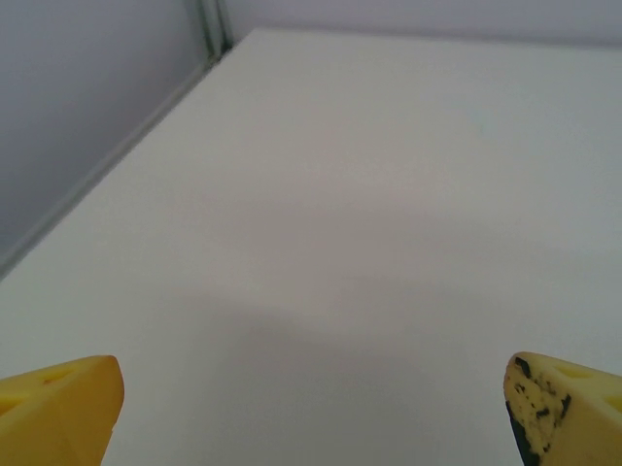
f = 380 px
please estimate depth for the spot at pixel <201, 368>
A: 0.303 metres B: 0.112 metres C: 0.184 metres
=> C
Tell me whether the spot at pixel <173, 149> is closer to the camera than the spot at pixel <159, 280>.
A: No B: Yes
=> A
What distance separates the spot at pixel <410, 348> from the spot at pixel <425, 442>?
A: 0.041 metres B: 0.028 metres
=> A
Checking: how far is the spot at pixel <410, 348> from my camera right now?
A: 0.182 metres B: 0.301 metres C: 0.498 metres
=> A
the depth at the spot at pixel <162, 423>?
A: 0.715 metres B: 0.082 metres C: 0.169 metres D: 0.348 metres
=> C
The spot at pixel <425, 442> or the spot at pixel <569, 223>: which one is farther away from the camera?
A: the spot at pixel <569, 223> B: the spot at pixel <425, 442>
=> A
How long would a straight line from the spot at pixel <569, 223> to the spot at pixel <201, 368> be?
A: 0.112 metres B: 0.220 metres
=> B
